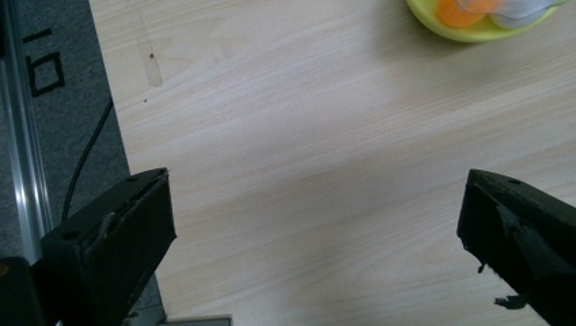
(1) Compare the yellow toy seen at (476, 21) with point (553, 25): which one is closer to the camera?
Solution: The yellow toy seen at (476, 21)
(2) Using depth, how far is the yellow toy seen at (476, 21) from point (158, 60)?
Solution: ~196 millimetres
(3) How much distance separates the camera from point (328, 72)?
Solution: ~193 millimetres
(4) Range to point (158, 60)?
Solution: ~204 millimetres
